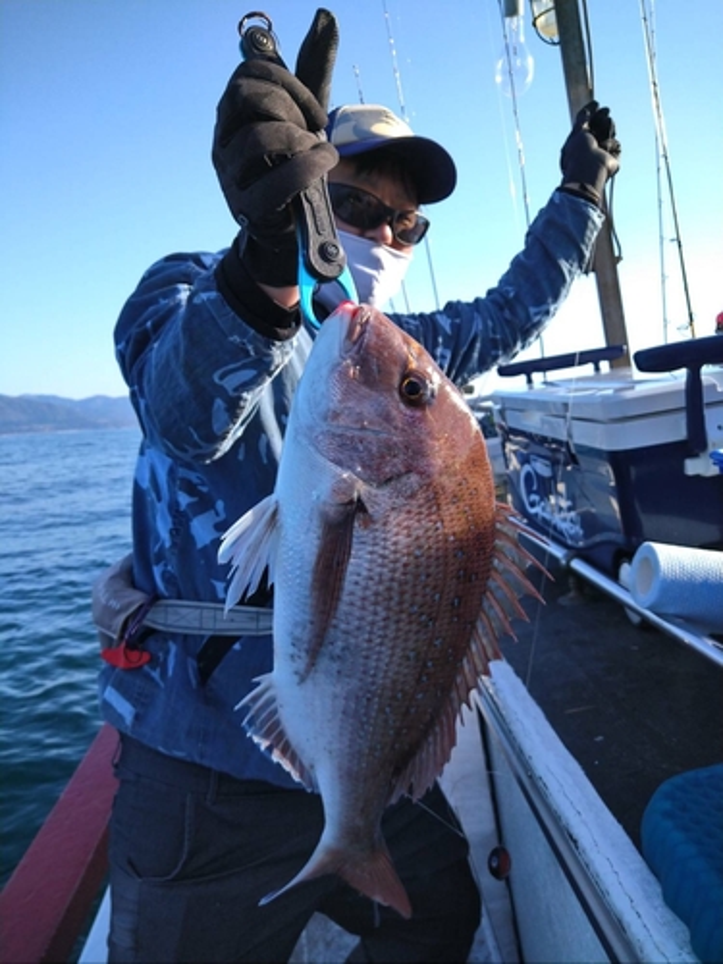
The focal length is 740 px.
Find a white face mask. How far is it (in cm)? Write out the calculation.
Position in the image: (369, 272)
Edge pixels: (319, 299), (409, 253)
Span in the image = √((409 - 319)² + (299 - 253)²) = 101 px
True span ≈ 12.6 cm
Distance = focal length × true span / span in the image = 740 × 12.6 / 101 = 92.3 cm
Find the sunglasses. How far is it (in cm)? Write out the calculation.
Position in the image: (376, 214)
Edge pixels: (330, 195), (425, 234)
Span in the image = √((425 - 330)² + (234 - 195)²) = 103 px
True span ≈ 12.8 cm
Distance = focal length × true span / span in the image = 740 × 12.8 / 103 = 92.0 cm
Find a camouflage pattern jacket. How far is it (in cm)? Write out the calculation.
Position in the image: (234, 452)
Edge pixels: (101, 706), (558, 191)
Span in the image = √((558 - 101)² + (706 - 191)²) = 689 px
True span ≈ 74.4 cm
Distance = focal length × true span / span in the image = 740 × 74.4 / 689 = 79.9 cm
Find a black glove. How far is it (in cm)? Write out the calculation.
Position in the image: (274, 147)
Edge pixels: (253, 276), (319, 10)
Span in the image = √((319 - 253)² + (276 - 10)²) = 274 px
True span ≈ 21.9 cm
Distance = focal length × true span / span in the image = 740 × 21.9 / 274 = 59.1 cm
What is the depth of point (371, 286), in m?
0.92
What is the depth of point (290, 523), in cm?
63.1
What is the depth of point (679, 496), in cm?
132.7
